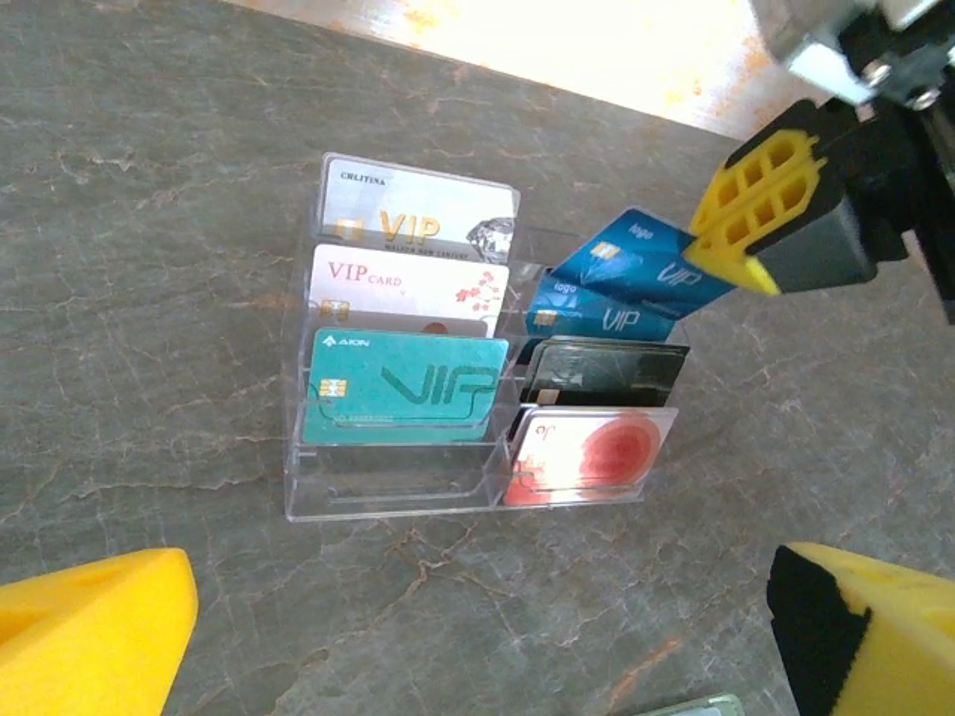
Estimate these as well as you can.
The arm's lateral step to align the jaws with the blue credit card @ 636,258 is seven centimetres right.
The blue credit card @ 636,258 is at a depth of twenty-five centimetres.
